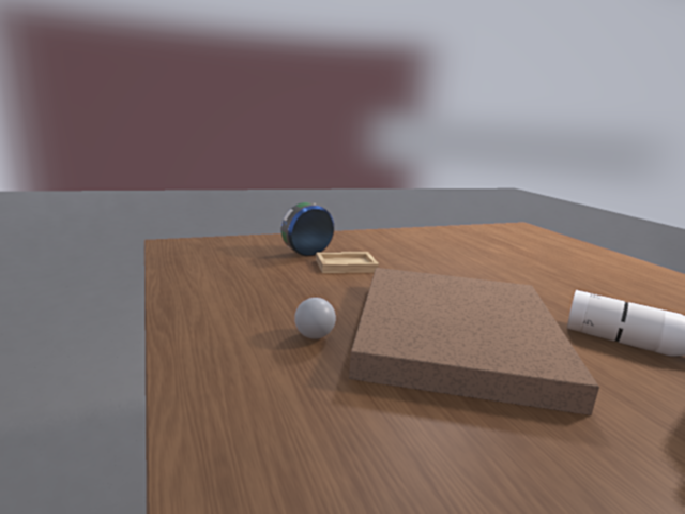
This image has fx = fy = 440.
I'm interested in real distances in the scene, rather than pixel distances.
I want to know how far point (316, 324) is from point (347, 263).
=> 22.9 centimetres
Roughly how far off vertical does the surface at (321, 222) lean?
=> 0 degrees
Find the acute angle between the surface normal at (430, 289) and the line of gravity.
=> 0 degrees
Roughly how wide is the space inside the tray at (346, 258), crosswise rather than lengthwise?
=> 4.6 centimetres
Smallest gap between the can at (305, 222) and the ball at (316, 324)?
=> 23.2 centimetres
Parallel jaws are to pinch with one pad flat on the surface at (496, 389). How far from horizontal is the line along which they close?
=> 0 degrees
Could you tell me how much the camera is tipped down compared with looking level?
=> 18 degrees
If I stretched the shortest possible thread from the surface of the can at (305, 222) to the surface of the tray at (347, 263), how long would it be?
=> 1.8 centimetres
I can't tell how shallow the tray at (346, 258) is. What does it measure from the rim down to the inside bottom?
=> 0.8 centimetres
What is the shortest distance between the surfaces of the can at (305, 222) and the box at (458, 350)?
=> 14.8 centimetres
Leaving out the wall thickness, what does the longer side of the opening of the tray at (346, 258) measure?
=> 7.5 centimetres
